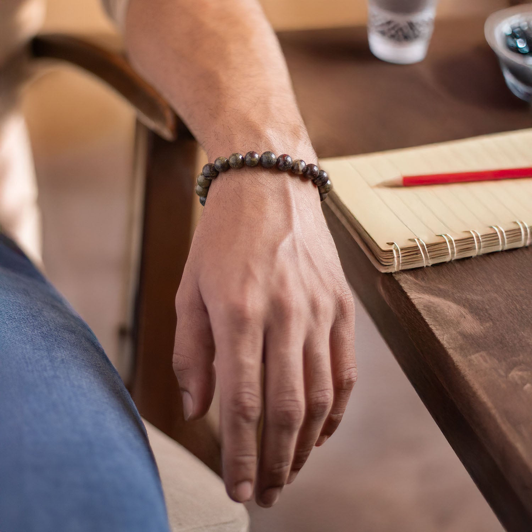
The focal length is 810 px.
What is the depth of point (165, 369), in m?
0.55
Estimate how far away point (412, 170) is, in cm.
48.1
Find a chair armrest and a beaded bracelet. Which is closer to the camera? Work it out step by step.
Chair armrest: at (111, 76), depth ≈ 59.8 cm
Beaded bracelet: at (265, 163), depth ≈ 42.9 cm
Comparison: 42.9 < 59.8
Closer to the camera: beaded bracelet
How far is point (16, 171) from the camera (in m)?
0.67
